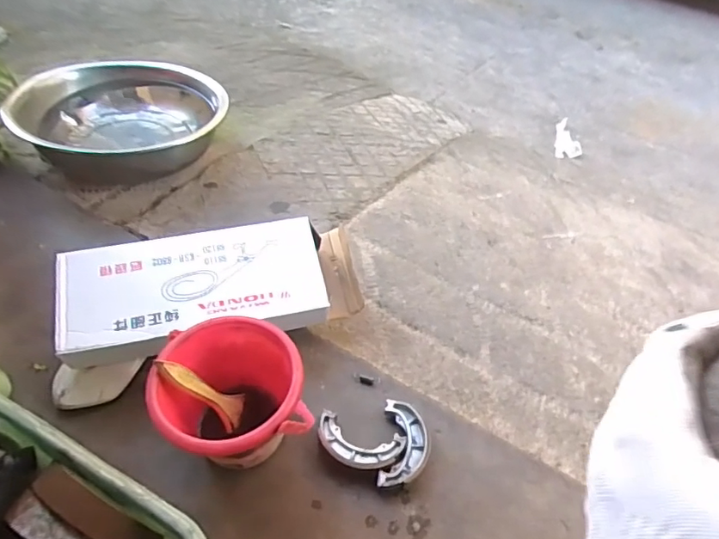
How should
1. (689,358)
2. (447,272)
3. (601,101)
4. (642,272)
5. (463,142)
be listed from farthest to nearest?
1. (601,101)
2. (463,142)
3. (642,272)
4. (447,272)
5. (689,358)

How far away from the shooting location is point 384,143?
1192mm

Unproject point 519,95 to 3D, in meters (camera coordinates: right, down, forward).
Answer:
(0.520, -0.565, 1.678)

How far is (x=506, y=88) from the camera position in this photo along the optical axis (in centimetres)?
170.2

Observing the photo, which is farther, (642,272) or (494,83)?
(494,83)

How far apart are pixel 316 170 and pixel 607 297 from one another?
1.959 feet

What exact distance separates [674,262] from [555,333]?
1.362 feet

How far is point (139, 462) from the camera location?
0.617 meters

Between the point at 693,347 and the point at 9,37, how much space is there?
1.930m

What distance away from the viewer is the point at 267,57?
1592mm

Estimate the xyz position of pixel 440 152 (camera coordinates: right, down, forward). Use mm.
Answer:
(194, -278, 1233)

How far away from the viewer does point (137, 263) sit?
67.5 cm

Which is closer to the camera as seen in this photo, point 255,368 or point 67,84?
point 255,368

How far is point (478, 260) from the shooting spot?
0.903m

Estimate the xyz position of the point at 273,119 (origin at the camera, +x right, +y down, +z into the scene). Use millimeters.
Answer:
(-197, -345, 1210)

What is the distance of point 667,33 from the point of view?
7.173 ft

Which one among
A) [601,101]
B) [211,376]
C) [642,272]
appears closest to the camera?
[211,376]

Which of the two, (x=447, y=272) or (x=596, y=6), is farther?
(x=596, y=6)

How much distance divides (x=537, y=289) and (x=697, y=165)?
98.2 cm

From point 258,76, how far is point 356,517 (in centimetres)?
123.3

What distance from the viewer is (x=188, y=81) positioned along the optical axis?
1.081 m

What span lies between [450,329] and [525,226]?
0.364 metres

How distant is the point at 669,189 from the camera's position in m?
1.377
